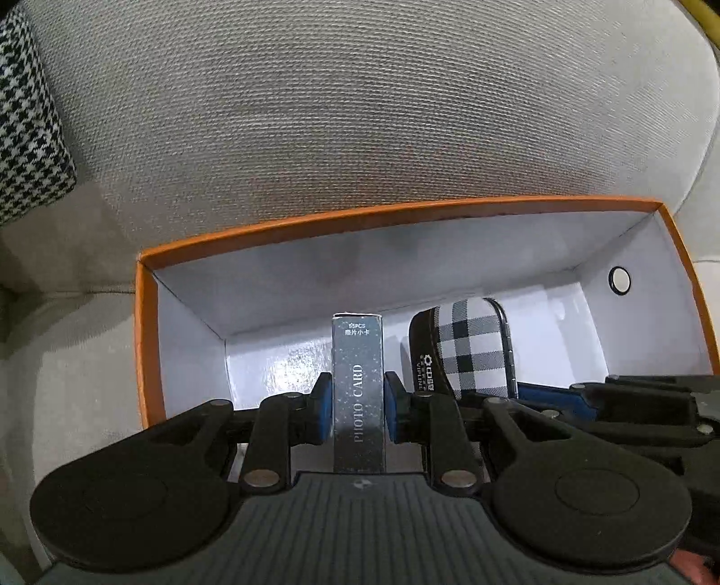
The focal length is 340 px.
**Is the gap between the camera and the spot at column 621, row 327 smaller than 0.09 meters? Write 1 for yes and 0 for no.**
0

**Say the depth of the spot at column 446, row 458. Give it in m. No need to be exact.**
Depth: 0.07 meters.

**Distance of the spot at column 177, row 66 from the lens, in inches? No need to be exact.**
Around 4 inches.

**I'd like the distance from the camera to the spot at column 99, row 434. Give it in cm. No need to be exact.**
Close to 16 centimeters.

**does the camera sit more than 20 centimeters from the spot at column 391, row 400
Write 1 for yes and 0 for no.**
0

